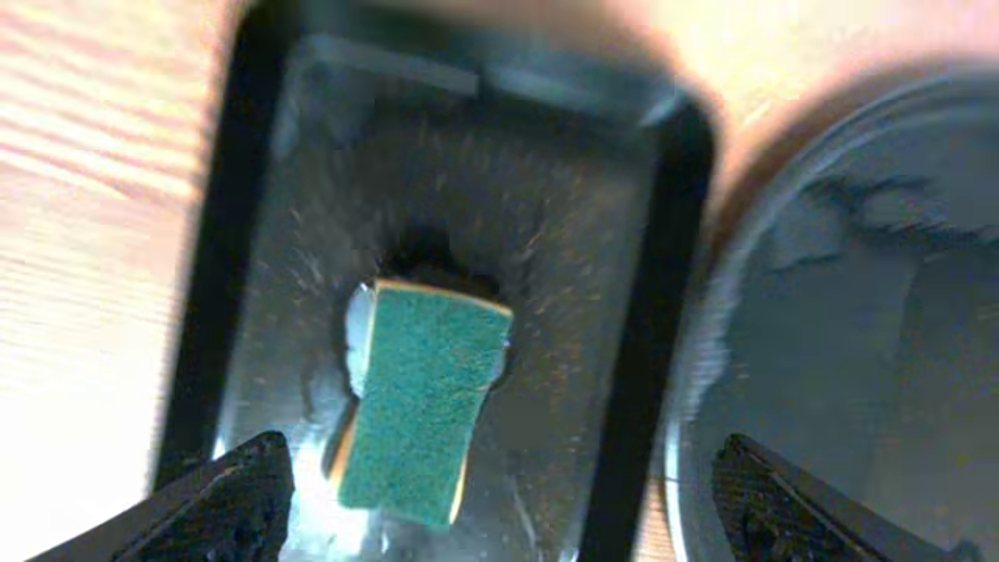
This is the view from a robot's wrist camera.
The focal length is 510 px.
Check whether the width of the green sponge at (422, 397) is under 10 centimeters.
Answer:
yes
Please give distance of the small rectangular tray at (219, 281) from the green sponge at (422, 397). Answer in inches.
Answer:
3.6 inches
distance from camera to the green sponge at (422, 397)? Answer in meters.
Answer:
0.203 meters
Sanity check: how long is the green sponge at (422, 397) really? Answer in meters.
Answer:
0.091 meters
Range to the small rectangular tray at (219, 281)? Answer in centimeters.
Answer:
19.5 centimeters
